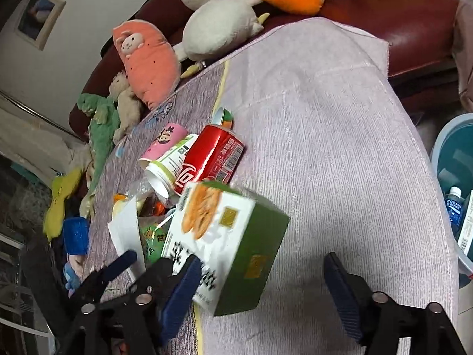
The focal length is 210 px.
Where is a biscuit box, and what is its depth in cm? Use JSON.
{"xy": [225, 242], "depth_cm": 14.9}
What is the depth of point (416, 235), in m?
0.134
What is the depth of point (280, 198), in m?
0.214
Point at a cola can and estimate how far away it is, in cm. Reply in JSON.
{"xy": [208, 161], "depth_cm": 22.4}
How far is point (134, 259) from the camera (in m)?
0.228
